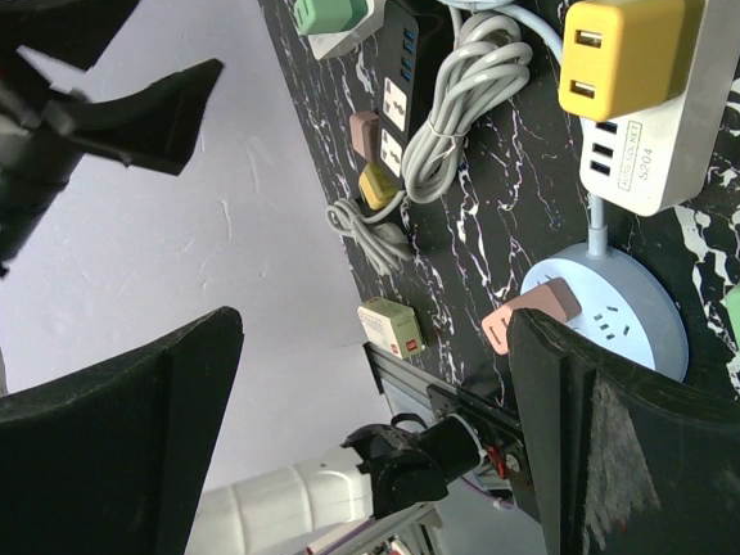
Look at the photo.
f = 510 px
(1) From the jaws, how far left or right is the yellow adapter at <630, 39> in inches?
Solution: I'd say 3.4 in to the right.
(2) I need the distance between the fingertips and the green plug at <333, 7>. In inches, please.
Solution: Something like 12.3 in.
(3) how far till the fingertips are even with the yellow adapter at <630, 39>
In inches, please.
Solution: 3.2 in forward.
